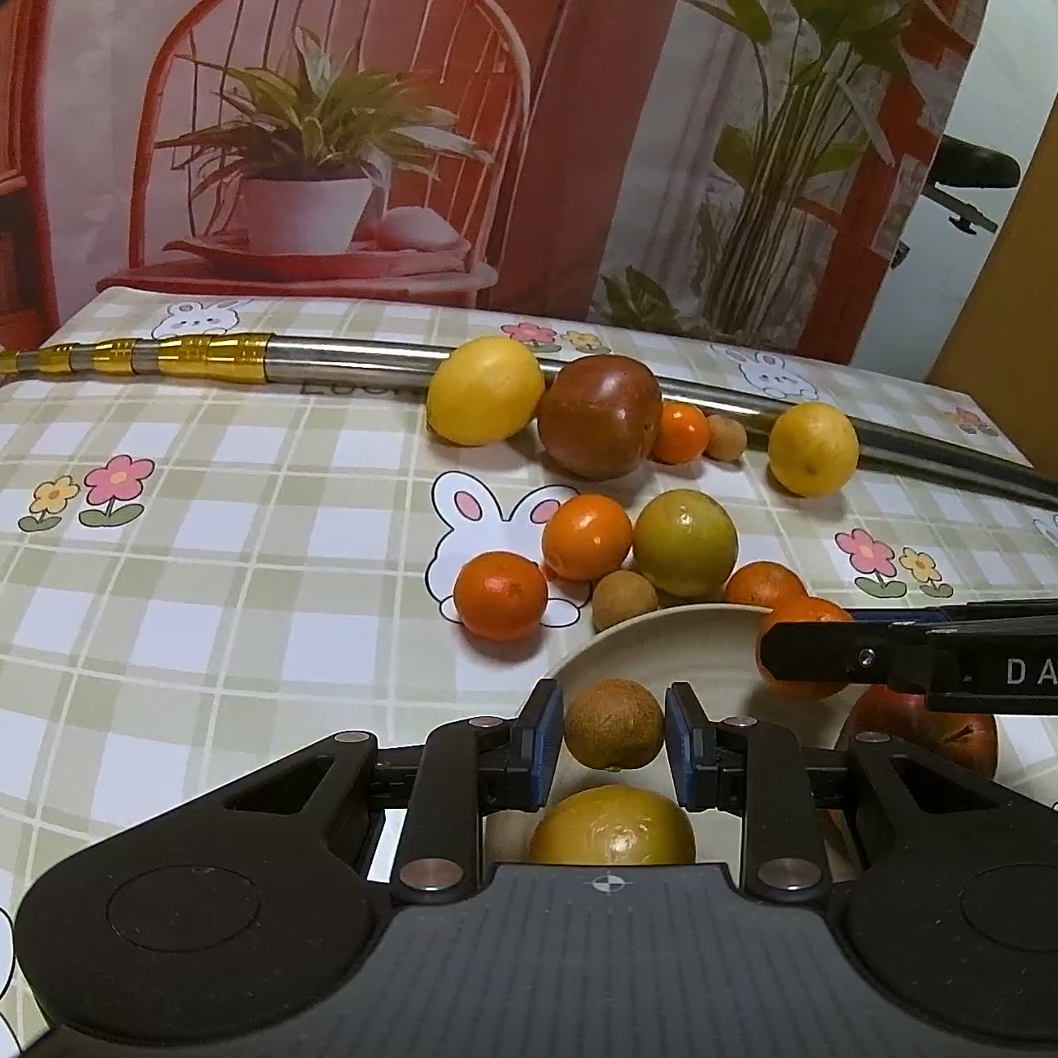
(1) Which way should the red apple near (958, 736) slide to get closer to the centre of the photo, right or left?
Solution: left
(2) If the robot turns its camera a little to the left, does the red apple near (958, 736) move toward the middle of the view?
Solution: no
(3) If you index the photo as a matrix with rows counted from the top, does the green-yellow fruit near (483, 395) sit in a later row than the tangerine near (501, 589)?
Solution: no
